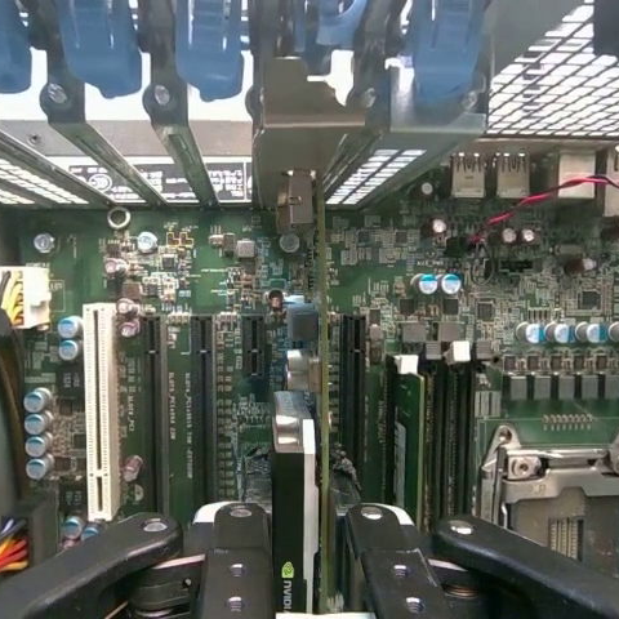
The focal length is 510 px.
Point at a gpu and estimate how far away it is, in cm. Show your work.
Pixel: (298, 516)
Endpoints: (272, 501), (317, 501)
Span in the image = 317 - 272 = 45 px
Real span ≈ 1.1 cm
Depth = focal length · real span / span in the image = 510 · 1.1 / 45 = 12.5 cm
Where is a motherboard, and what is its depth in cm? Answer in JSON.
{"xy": [208, 374], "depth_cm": 20.9}
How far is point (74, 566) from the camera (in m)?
0.09
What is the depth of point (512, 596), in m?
0.09
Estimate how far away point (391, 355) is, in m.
0.21
